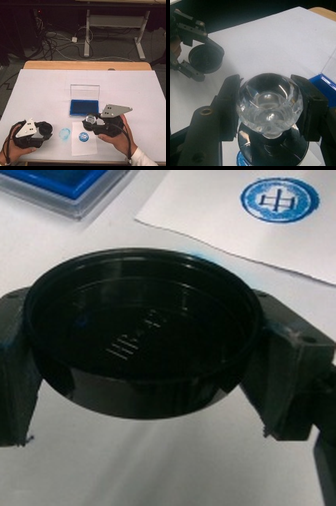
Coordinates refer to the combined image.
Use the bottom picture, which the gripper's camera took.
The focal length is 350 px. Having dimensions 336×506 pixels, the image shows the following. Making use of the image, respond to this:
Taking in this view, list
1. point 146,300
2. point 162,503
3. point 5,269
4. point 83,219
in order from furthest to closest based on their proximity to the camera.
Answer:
point 83,219
point 5,269
point 162,503
point 146,300

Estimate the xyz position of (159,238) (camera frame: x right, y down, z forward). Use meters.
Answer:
(-0.006, -0.056, 0.195)

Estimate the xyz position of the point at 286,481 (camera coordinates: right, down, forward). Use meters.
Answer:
(0.042, 0.052, 0.133)

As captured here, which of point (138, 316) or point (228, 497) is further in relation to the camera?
point (228, 497)

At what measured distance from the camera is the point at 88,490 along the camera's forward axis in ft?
0.41

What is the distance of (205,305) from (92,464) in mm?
81

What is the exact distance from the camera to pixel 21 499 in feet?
0.41

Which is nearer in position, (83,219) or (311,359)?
(311,359)

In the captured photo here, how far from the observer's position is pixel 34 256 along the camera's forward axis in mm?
187

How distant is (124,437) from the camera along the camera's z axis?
0.14 metres

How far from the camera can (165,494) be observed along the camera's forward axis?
128 millimetres

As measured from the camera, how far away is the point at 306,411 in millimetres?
72

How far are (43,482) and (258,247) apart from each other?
0.16 metres

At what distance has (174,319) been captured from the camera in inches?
3.52

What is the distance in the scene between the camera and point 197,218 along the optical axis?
0.670 ft

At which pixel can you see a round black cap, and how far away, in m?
(141, 342), 0.086 m

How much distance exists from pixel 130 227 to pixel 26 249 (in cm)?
6.2

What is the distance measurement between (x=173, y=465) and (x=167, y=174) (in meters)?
0.18
